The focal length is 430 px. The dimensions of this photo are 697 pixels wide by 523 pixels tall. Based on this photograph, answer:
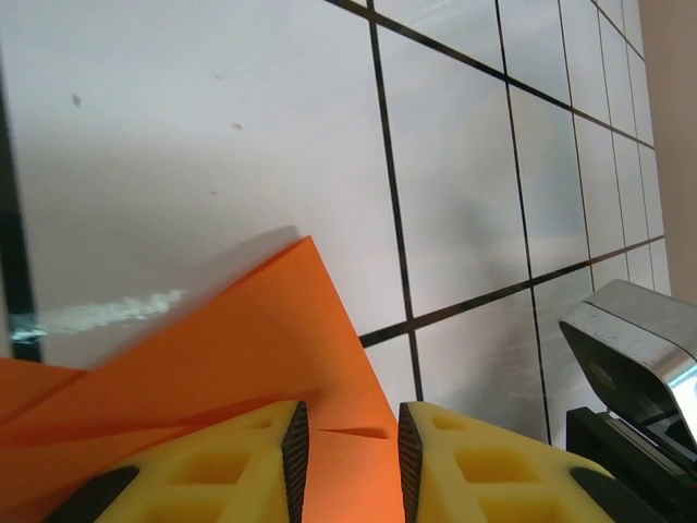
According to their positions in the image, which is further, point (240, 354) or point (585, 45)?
point (585, 45)

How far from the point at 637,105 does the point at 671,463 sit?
1.390 ft

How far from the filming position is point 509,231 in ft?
0.646

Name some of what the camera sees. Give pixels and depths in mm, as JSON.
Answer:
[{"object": "paper plane", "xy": [218, 360], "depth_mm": 87}]

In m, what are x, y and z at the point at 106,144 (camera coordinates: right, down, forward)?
(-0.044, -0.022, 0.079)

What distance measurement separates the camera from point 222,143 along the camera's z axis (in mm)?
96

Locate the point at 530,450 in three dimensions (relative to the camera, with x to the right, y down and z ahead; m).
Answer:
(0.030, 0.030, 0.069)

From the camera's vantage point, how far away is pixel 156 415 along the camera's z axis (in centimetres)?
7.6

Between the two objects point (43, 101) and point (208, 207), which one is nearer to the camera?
point (43, 101)

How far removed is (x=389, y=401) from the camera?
0.423 feet

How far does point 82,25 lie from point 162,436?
75 mm

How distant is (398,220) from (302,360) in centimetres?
5.8

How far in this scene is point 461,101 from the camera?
0.572 feet

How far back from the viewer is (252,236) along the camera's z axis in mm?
100

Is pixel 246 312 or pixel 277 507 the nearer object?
pixel 277 507

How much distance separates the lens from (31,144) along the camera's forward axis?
7.1cm

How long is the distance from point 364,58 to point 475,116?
0.227 ft

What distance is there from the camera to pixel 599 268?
29.4 cm
